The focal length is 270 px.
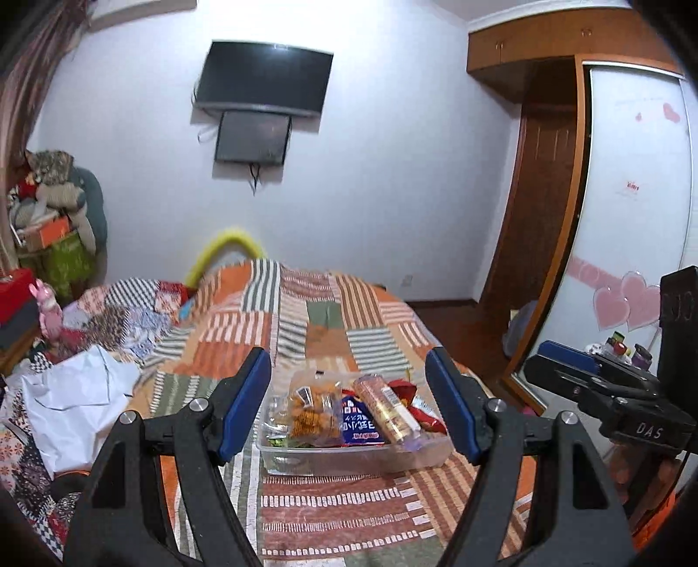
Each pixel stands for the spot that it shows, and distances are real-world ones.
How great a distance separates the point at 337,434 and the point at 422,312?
1989 mm

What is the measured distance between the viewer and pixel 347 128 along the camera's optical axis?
1.436m

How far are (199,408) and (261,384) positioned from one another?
33 millimetres

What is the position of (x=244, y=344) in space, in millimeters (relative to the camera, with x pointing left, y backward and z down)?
(237, -561, 141)

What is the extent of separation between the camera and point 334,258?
1.775 metres

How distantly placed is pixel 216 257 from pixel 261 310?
1022mm

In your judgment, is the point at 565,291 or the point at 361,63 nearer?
the point at 565,291

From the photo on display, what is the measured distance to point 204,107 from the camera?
1.048 meters

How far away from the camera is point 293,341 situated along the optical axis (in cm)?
63.7

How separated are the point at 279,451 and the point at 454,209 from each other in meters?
2.067

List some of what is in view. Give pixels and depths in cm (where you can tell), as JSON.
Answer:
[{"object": "white bag", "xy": [74, 401]}, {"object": "blue packet", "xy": [360, 421], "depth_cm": 29.6}, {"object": "long biscuit roll", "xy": [386, 408], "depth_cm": 29.9}, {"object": "patchwork bedspread", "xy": [332, 319], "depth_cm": 76.3}, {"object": "red packet", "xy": [425, 415], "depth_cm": 32.3}, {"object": "wardrobe", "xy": [633, 196]}]

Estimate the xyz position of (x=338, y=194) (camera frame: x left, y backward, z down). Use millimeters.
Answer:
(68, -1598, -541)

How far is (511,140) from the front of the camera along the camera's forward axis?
6.066 ft

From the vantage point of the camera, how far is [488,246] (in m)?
2.226

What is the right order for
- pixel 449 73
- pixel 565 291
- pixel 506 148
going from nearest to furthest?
1. pixel 565 291
2. pixel 449 73
3. pixel 506 148

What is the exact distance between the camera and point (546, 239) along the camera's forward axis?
164.5cm

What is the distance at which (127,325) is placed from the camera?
0.701m

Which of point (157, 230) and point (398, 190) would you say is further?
point (398, 190)
